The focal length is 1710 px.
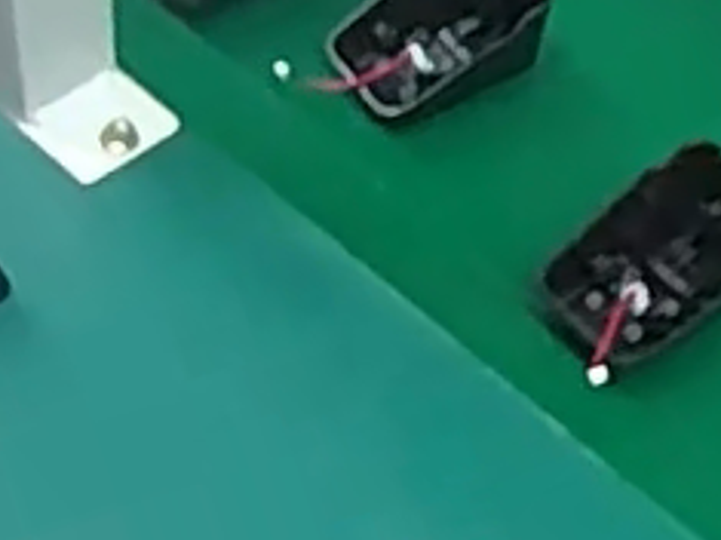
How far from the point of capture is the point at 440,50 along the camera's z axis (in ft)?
1.944

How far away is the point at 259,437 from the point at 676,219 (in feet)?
0.486

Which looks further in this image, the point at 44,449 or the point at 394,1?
the point at 394,1

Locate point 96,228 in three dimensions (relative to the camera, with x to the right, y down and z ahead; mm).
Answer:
(-83, -13, 533)

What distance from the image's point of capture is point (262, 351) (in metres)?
0.512

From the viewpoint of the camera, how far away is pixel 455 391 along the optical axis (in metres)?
0.506

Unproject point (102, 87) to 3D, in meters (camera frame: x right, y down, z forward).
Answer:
(-0.084, -0.060, 0.557)

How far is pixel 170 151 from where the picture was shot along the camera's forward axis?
551 millimetres

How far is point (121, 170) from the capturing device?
54.5 cm

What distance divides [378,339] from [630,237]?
0.288 ft

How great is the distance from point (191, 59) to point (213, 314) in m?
0.131

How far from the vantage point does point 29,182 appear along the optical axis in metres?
0.539

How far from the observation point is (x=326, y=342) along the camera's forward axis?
0.514 m

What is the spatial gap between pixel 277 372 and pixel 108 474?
2.31 inches

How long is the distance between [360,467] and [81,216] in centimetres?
12.2

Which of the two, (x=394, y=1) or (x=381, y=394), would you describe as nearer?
(x=381, y=394)

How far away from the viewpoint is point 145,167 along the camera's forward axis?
547 mm

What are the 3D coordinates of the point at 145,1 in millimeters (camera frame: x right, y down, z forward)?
(-76, -95, 601)

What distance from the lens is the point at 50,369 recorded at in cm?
50.4

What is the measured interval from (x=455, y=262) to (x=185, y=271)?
36.7cm
